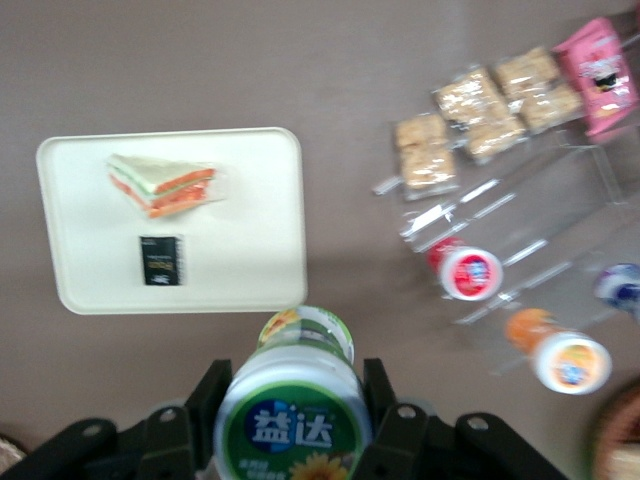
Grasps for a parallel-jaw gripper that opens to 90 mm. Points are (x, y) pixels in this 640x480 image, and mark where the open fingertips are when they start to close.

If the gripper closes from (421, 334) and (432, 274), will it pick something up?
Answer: No

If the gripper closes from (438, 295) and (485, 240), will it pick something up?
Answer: Yes

